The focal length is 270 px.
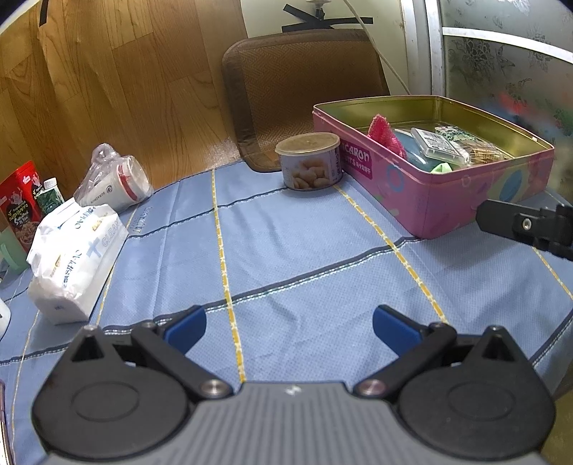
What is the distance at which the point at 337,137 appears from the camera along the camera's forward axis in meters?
0.33

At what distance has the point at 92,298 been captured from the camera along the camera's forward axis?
8.82 inches

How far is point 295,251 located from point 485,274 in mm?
181

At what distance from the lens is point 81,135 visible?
380 millimetres

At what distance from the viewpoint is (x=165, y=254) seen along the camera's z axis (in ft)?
0.94

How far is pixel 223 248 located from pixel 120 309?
0.425ft

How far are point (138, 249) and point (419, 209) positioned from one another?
326 millimetres

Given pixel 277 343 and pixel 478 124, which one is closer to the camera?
pixel 277 343

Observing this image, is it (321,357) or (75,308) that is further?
(75,308)

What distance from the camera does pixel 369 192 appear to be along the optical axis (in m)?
0.31

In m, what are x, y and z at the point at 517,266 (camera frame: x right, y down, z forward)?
(0.216, 0.021, 0.189)

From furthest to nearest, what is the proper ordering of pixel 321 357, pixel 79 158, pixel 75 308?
pixel 79 158, pixel 75 308, pixel 321 357

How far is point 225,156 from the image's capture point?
494 millimetres

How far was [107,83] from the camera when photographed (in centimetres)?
34.8

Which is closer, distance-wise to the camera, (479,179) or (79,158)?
(479,179)

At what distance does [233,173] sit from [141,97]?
257 mm

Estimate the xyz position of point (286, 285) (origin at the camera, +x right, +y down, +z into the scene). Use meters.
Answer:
(-0.006, 0.034, 0.224)

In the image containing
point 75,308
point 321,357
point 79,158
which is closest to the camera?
point 321,357

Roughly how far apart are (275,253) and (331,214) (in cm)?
7.9

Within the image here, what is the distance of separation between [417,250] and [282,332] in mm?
141

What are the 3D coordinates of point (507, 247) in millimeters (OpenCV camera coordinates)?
(219, 3, 208)

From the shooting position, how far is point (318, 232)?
27.0 centimetres

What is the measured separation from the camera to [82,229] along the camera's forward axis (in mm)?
245
